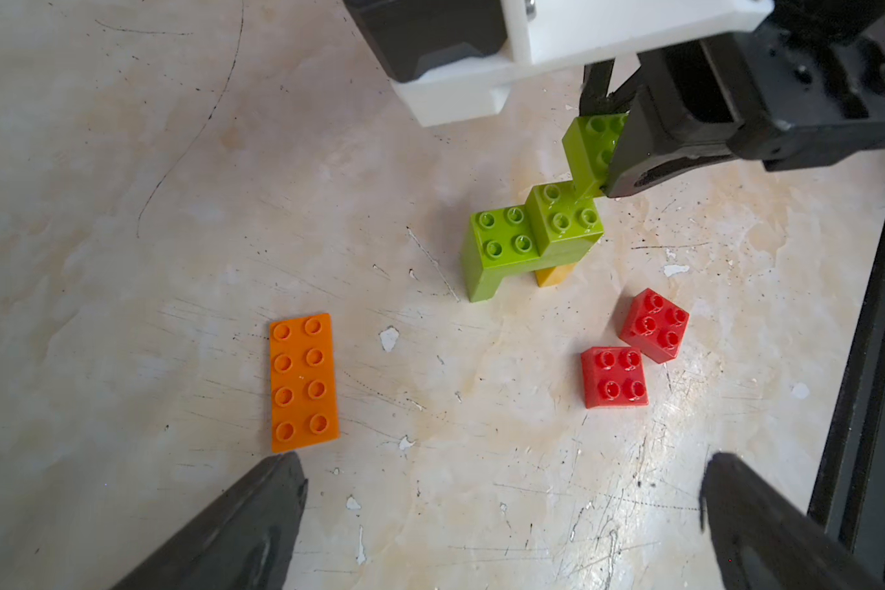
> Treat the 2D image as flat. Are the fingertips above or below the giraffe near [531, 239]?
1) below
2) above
1)
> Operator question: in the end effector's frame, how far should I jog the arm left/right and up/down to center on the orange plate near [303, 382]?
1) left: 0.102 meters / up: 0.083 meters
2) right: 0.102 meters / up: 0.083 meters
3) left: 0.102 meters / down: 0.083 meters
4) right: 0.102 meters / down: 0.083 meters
3)
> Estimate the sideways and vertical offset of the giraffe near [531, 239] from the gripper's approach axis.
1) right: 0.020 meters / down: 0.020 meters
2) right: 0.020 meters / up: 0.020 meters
1)
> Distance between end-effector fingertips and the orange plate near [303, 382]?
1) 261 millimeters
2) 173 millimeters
2)
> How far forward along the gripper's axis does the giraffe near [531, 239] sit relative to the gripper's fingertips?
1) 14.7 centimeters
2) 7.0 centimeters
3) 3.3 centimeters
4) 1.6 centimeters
1)
